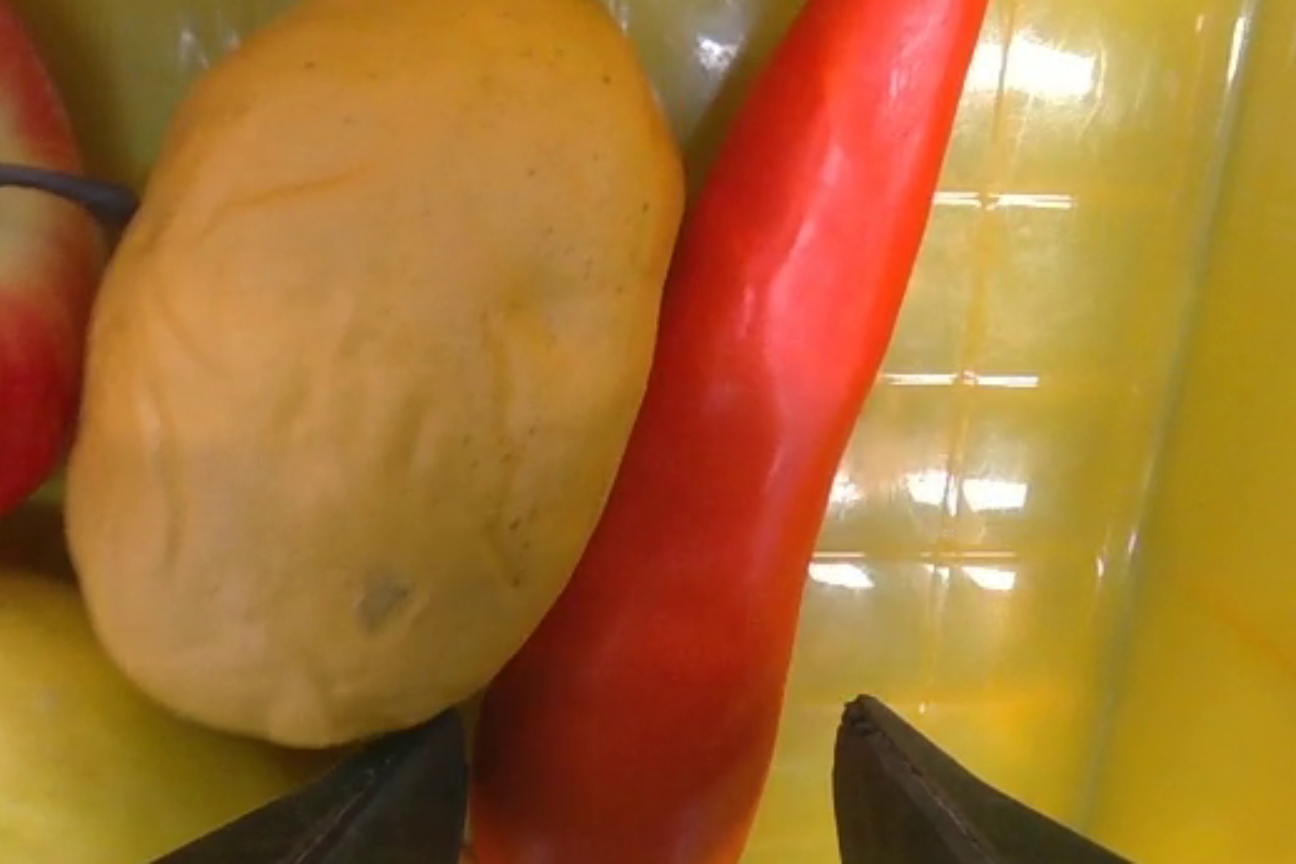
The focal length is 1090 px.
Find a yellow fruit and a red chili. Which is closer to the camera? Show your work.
Yellow fruit: pixel (375, 318), depth ≈ 9.4 cm
Red chili: pixel (625, 732), depth ≈ 13.9 cm
Compare the depths: 9.4 < 13.9
Answer: yellow fruit
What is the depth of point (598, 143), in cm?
10.0
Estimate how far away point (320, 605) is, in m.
0.104
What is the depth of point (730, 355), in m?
0.124
